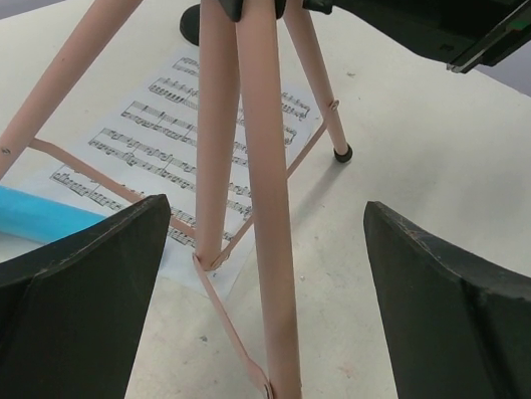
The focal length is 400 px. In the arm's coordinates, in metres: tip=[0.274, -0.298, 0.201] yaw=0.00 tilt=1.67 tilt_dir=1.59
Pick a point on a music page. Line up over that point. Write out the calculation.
Music page: at (160, 133)
Going straight down, the gripper lands at: (264, 207)
Gap right in the picture ≈ -0.097 m
Gap up in the picture ≈ 0.222 m
Picture right, in the arm's axes = (cos(yaw), sin(yaw)) = (cos(0.00), sin(0.00)) = (1.000, 0.000)
Picture up, in the arm's axes = (-sin(yaw), cos(yaw)) = (0.000, 1.000)
Move = gap right × picture right + gap up × picture up = -0.097 × (1.000, 0.000) + 0.222 × (0.000, 1.000) = (-0.097, 0.222) m
Target = tip + move = (0.274, -0.298) + (-0.097, 0.222) = (0.177, -0.076) m
Length of the move = √((-0.097)² + 0.222²) = 0.242 m
Lined up before the move (within 0.02 m)? 0.242 ≥ 0.02, so no
